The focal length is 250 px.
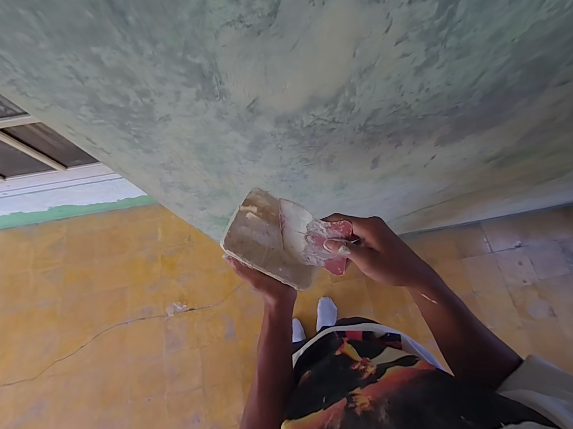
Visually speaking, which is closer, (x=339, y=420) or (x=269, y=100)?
(x=339, y=420)

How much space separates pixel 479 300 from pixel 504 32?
1.700 m

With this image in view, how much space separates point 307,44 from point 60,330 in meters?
2.070

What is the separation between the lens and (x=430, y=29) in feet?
0.854

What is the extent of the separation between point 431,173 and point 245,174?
1.567ft

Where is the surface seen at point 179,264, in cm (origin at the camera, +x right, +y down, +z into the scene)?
(-68.3, 32.1, 161.3)

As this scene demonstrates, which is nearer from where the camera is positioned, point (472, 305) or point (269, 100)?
point (269, 100)

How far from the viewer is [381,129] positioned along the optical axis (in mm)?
423

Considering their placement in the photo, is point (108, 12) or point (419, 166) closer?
point (108, 12)

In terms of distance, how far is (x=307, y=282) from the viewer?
41.8 centimetres

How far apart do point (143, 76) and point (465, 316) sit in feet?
1.572

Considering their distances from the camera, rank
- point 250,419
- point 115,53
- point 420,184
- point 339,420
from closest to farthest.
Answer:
point 115,53, point 339,420, point 250,419, point 420,184

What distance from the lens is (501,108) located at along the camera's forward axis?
1.391 feet

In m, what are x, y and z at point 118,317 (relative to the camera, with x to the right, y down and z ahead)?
(-1.016, 0.623, 1.527)

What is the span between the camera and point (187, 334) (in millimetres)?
1482

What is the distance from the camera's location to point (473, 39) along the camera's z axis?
28.2cm

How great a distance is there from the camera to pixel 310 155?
18.12 inches

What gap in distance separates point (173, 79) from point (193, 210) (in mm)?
382

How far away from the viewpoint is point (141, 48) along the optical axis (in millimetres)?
228

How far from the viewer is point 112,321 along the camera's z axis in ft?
5.001

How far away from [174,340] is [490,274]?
6.400ft

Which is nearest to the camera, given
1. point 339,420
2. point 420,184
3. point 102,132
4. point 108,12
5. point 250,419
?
point 108,12

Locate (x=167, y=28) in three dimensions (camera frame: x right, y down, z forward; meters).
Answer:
(-0.101, -0.158, 0.215)
